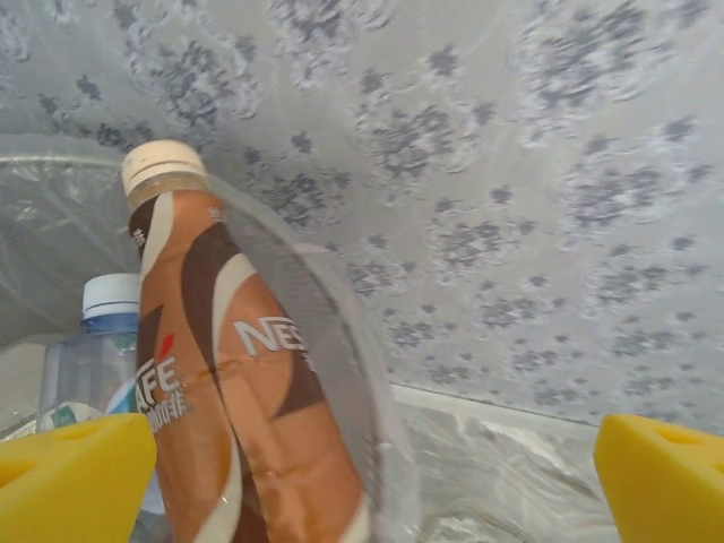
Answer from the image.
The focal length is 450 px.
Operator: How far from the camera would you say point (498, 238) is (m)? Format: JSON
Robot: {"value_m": 0.283}
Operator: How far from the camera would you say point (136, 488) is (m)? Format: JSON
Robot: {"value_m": 0.088}
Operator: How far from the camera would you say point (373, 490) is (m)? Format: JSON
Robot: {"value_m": 0.147}
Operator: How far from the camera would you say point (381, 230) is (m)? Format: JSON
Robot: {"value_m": 0.291}
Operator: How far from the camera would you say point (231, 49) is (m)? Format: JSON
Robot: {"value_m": 0.205}
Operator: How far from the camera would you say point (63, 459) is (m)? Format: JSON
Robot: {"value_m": 0.070}
